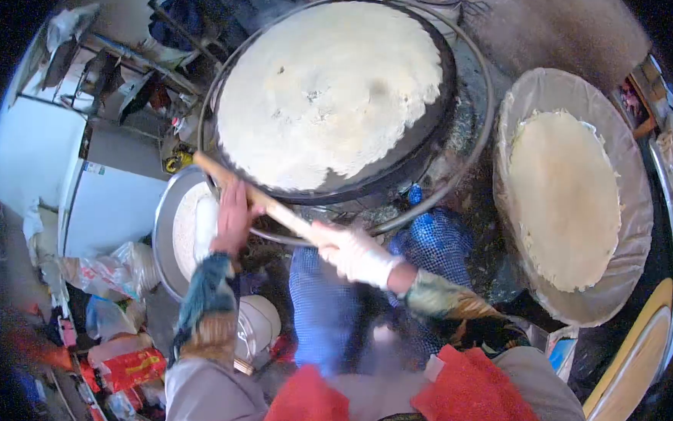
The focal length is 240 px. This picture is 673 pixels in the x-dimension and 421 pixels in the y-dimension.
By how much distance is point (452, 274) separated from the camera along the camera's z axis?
0.38m

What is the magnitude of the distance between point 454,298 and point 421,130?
297mm

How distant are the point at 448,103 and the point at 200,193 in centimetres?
90.2

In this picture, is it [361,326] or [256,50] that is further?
[256,50]

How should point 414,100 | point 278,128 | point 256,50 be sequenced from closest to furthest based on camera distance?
point 414,100, point 278,128, point 256,50

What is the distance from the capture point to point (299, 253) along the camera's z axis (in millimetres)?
570

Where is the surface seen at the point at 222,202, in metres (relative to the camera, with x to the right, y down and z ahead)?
(-0.233, -0.019, 0.442)

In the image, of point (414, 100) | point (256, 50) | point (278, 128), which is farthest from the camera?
point (256, 50)

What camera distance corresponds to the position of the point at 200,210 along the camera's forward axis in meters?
0.79

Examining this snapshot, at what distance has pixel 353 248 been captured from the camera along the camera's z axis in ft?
1.14

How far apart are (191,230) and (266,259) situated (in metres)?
0.33

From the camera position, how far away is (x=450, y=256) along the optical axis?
39.3 cm

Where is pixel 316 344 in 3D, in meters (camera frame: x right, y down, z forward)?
(-0.045, 0.290, 0.452)

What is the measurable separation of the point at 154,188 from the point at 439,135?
4.704ft

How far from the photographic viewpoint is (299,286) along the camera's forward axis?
532 mm

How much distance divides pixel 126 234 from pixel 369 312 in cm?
146.8

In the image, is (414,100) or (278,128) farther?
(278,128)

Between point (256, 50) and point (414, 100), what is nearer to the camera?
point (414, 100)

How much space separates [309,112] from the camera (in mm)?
470

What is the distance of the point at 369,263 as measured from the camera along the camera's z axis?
0.33 m

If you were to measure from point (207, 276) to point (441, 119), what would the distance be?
0.50 meters

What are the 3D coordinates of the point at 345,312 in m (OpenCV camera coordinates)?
(0.018, 0.206, 0.448)

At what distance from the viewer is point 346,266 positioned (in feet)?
1.18
